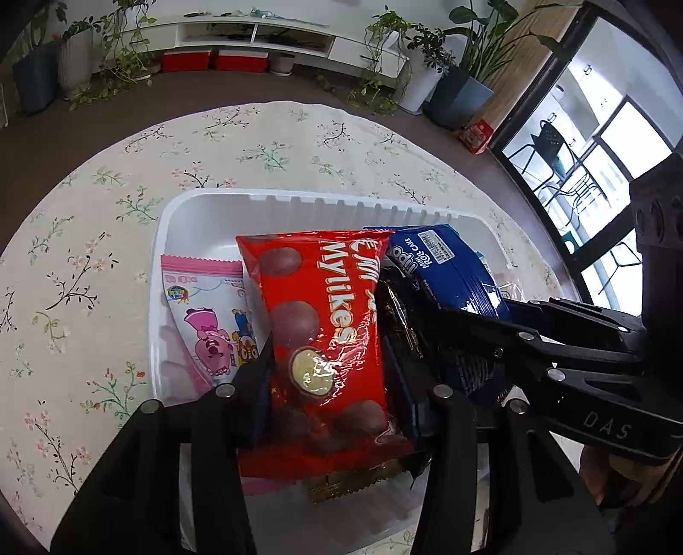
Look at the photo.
the white tray at pixel (299, 203) depth value: 15.7 cm
the pink cartoon packet at pixel (205, 316) distance from viewpoint: 10.7 cm
line length the pink cartoon packet at pixel (205, 316) to the white tray at pixel (299, 203): 8.8 cm
